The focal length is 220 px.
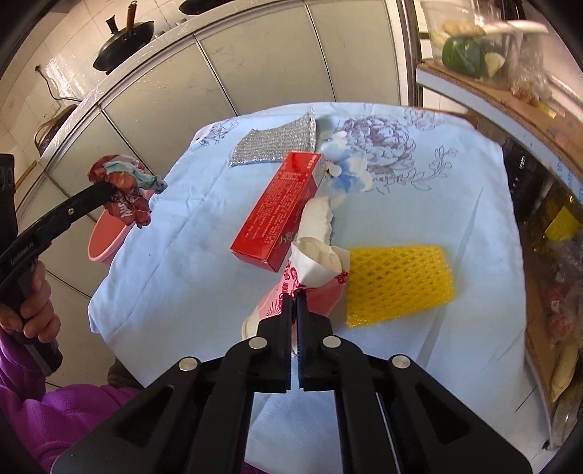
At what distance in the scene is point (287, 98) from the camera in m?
0.735

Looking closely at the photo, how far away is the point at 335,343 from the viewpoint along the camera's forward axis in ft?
0.250

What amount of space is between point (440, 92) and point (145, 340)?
2.066 feet

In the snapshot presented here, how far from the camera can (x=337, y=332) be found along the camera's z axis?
0.499ft

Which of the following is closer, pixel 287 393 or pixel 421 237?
pixel 287 393

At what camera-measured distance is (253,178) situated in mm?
282

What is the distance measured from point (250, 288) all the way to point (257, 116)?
1.032 ft

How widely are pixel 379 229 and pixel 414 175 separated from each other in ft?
0.271

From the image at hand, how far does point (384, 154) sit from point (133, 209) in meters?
0.268

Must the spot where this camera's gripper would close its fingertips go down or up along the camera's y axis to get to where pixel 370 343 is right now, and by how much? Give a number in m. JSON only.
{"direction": "down", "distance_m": 0.037}

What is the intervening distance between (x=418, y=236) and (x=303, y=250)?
11.6cm

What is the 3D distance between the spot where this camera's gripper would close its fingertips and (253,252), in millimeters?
74

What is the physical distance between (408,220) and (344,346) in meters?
0.152

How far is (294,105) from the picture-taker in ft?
1.111

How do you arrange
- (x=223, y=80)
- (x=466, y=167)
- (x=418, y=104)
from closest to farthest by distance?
(x=466, y=167), (x=418, y=104), (x=223, y=80)

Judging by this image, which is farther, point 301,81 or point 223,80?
point 301,81

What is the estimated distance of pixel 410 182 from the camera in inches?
8.11

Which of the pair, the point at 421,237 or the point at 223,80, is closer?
the point at 421,237

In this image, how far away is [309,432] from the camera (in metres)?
0.114

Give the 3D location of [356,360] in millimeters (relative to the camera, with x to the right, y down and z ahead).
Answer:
(22, 41, 67)

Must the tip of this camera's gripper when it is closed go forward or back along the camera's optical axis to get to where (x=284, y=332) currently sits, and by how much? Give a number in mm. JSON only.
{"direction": "back", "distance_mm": 41}

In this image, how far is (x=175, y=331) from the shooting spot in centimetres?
19.3

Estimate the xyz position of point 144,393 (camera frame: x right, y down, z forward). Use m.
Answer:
(-0.046, 0.048, 0.046)

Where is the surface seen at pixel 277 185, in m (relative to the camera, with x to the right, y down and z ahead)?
(-0.014, -0.056, 0.224)

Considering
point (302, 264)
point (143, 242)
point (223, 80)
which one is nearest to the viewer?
point (302, 264)

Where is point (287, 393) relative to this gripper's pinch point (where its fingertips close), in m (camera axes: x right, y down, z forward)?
(-0.004, 0.075, 0.007)

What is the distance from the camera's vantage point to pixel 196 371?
0.198 feet
